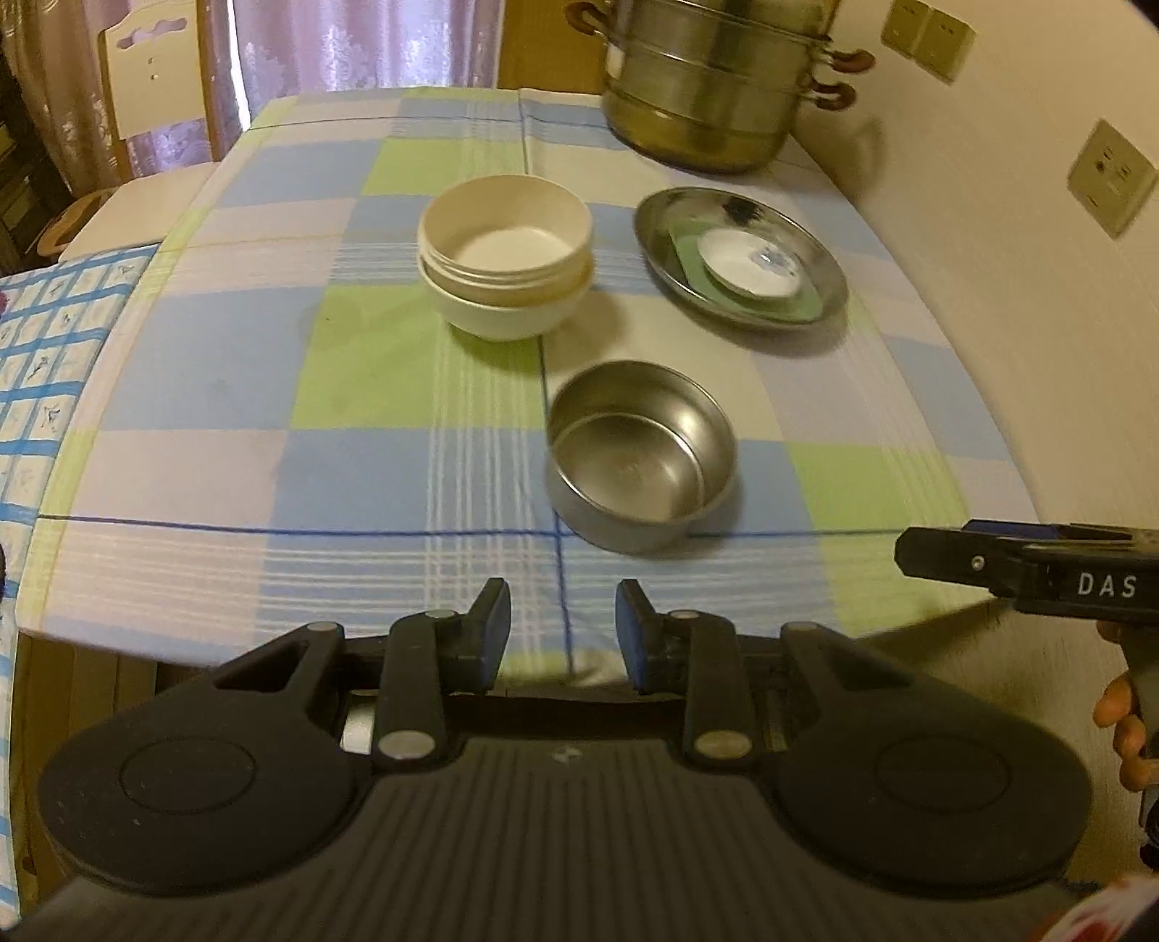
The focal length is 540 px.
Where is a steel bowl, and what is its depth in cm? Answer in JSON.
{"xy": [642, 449], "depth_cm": 35.3}
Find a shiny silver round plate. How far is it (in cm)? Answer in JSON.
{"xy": [678, 211], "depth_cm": 48.5}
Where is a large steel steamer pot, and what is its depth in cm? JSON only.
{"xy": [706, 83], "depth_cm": 48.4}
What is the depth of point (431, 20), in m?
1.15
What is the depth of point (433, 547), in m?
0.30
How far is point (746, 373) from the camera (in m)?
0.41
